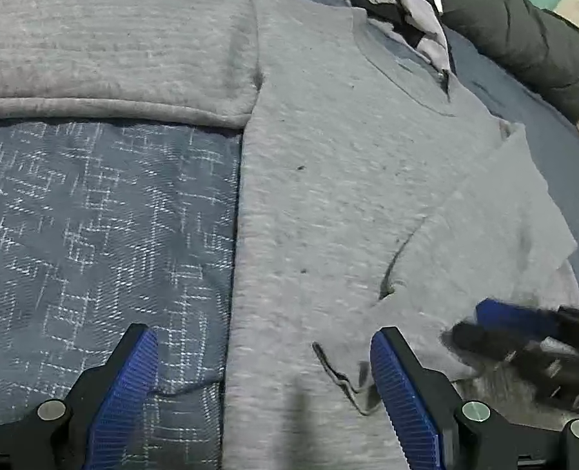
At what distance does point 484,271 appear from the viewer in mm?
291

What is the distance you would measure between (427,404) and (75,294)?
0.434 ft

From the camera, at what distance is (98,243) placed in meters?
0.157

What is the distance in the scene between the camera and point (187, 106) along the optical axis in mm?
210

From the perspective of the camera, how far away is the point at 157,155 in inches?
7.60

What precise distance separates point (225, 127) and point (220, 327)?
0.121 meters

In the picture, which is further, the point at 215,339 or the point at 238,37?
the point at 238,37

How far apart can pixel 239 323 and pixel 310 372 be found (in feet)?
0.129

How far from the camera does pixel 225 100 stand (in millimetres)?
234

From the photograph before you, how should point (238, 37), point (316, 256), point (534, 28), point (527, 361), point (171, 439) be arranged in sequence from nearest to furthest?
point (171, 439)
point (527, 361)
point (316, 256)
point (238, 37)
point (534, 28)

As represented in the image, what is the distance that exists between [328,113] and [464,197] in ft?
0.480

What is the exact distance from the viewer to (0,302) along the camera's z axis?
121 millimetres

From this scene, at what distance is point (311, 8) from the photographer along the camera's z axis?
37.4cm

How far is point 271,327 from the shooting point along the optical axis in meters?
0.175

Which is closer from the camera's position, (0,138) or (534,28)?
(0,138)

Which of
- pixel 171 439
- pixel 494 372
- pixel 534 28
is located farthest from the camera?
pixel 534 28

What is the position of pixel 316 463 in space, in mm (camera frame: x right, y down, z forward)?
(13, 98, 150)

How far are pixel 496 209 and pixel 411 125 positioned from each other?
4.68 inches

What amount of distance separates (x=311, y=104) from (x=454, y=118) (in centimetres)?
24.0

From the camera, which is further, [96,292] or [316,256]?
[316,256]

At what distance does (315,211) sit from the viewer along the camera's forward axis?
225 millimetres

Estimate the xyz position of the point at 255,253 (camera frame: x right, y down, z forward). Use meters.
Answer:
(-0.016, 0.009, 0.190)

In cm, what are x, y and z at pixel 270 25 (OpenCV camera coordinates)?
(-1.4, -17.9, 30.7)
